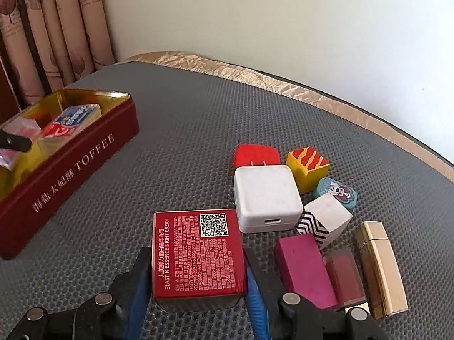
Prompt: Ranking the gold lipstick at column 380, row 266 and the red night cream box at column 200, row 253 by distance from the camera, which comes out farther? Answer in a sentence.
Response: In this photo, of the gold lipstick at column 380, row 266 and the red night cream box at column 200, row 253, the more distant one is the gold lipstick.

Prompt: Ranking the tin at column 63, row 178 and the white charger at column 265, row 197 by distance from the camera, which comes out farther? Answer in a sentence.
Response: In this photo, of the tin at column 63, row 178 and the white charger at column 265, row 197, the more distant one is the tin.

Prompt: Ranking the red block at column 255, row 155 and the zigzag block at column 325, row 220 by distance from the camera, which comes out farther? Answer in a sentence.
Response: In this photo, of the red block at column 255, row 155 and the zigzag block at column 325, row 220, the more distant one is the red block.

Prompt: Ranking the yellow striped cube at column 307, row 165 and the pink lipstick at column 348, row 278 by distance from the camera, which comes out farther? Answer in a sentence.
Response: In this photo, of the yellow striped cube at column 307, row 165 and the pink lipstick at column 348, row 278, the more distant one is the yellow striped cube.

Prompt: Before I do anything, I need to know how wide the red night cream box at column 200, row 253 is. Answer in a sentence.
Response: In reality, the red night cream box at column 200, row 253 is 4.1 centimeters wide.

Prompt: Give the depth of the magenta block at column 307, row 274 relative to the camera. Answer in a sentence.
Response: The distance between the lens and the magenta block at column 307, row 274 is 15.0 centimeters.

